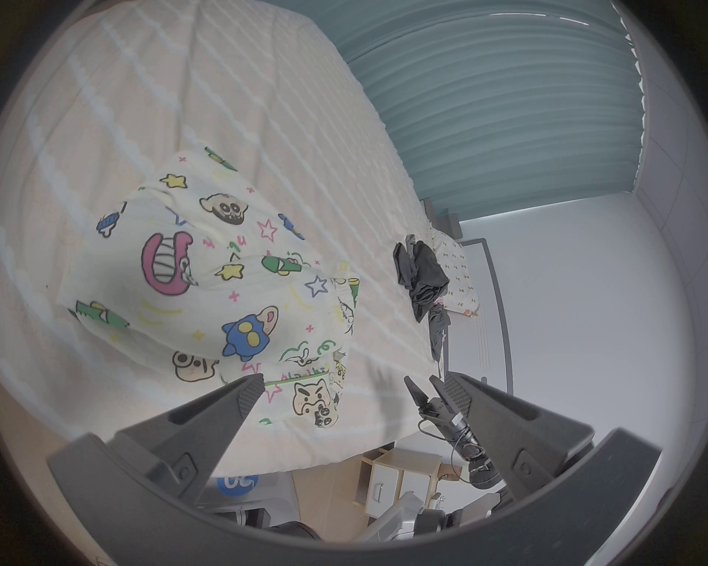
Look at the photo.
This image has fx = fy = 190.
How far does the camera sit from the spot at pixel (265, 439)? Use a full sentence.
From where the picture was taken, the spot at pixel (265, 439) is about 169 millimeters away.

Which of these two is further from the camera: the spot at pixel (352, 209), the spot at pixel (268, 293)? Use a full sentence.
Of the spot at pixel (352, 209) and the spot at pixel (268, 293), the one sitting further away is the spot at pixel (352, 209).

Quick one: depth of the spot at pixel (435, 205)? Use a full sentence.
Measured from the camera, the spot at pixel (435, 205) is 1762 millimeters away.

